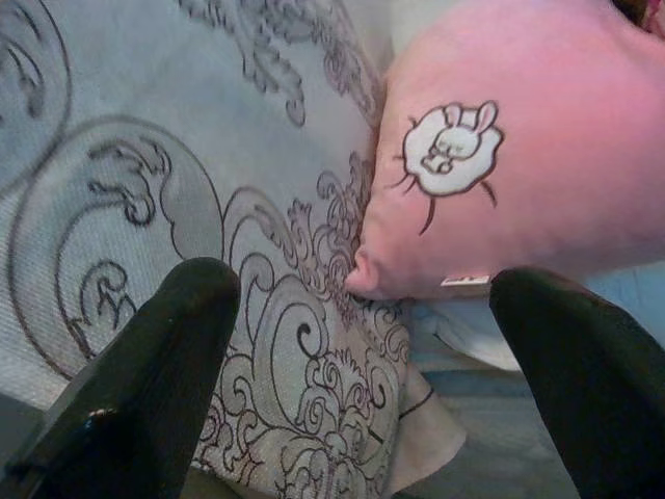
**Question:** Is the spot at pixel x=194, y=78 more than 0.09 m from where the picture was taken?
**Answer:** Yes

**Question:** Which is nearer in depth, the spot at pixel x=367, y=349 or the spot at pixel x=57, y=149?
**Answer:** The spot at pixel x=57, y=149

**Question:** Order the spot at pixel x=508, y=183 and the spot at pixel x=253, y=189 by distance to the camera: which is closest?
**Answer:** The spot at pixel x=253, y=189

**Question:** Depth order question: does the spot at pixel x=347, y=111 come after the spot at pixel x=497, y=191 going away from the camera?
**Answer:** Yes

